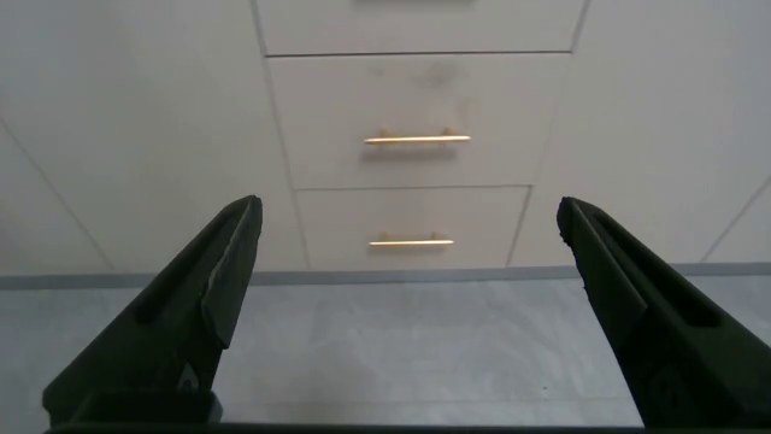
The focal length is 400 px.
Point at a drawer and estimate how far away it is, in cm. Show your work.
Location: (470, 216)
Endpoints: (304, 231), (514, 226)
Apparent size = sqrt((514 - 304)**2 + (231 - 226)**2) = 210 px
True size ~ 40.3 cm
Depth = focal length * true size / apparent size = 400 * 40.3 / 210 = 76.8 cm
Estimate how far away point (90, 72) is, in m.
0.525
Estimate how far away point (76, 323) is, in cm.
79.9
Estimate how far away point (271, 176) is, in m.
0.660
